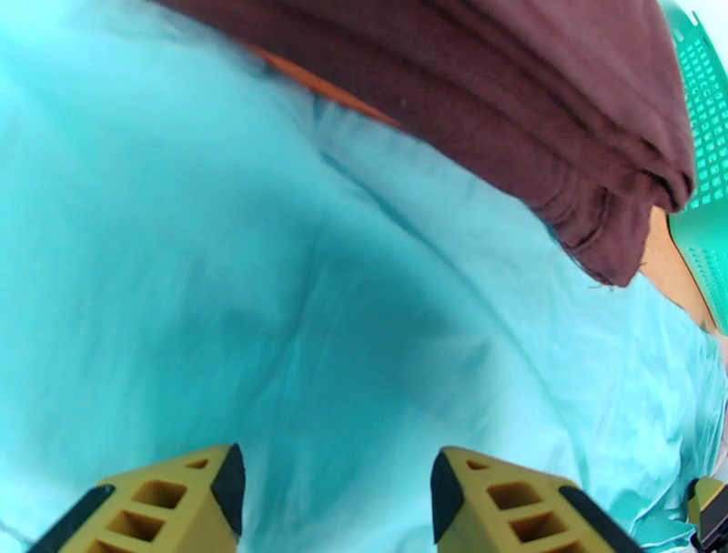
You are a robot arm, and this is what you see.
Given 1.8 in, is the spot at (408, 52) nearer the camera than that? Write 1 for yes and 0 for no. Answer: 0
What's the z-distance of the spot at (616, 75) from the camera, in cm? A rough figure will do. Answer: 8 cm
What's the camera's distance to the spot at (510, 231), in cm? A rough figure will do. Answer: 14 cm
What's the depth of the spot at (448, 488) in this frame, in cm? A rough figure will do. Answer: 7 cm
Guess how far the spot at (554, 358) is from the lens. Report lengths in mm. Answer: 146 mm
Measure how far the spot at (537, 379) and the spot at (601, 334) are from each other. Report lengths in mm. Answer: 57 mm
